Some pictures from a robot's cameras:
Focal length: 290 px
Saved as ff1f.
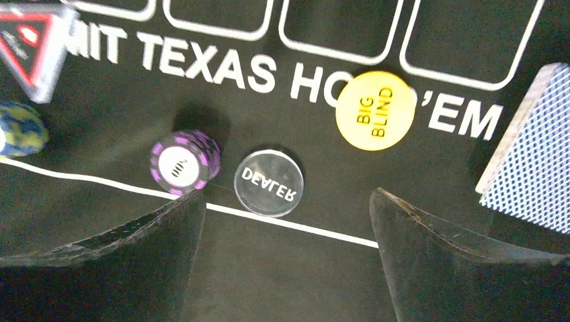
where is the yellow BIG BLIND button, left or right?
right
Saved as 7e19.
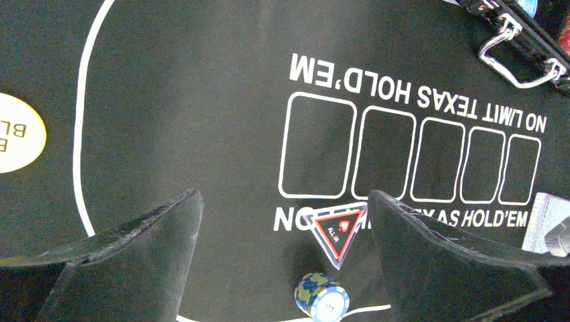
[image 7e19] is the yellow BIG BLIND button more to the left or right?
left
